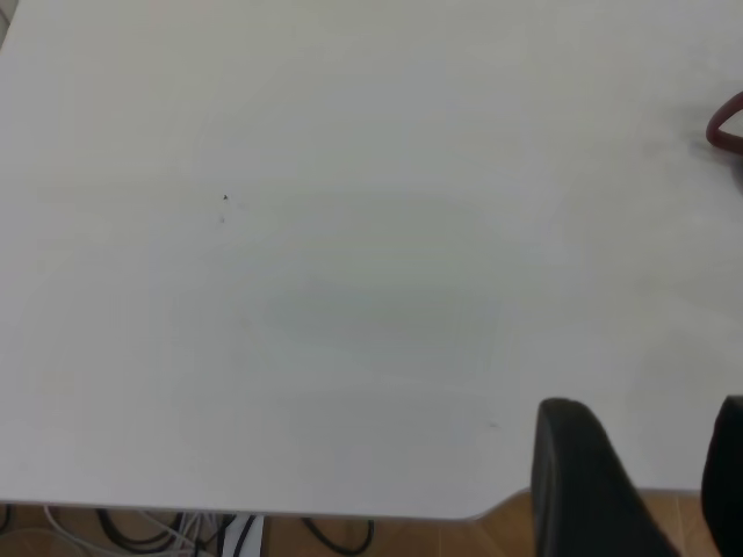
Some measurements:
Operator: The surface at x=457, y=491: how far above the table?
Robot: About 0 cm.
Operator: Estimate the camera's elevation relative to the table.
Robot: About 47 cm.
